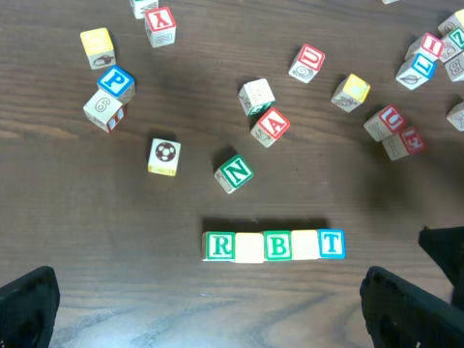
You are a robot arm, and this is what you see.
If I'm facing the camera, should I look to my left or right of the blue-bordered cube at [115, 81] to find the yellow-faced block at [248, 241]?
left

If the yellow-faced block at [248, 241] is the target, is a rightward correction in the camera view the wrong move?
no

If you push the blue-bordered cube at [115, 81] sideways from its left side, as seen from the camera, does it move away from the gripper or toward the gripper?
toward the gripper

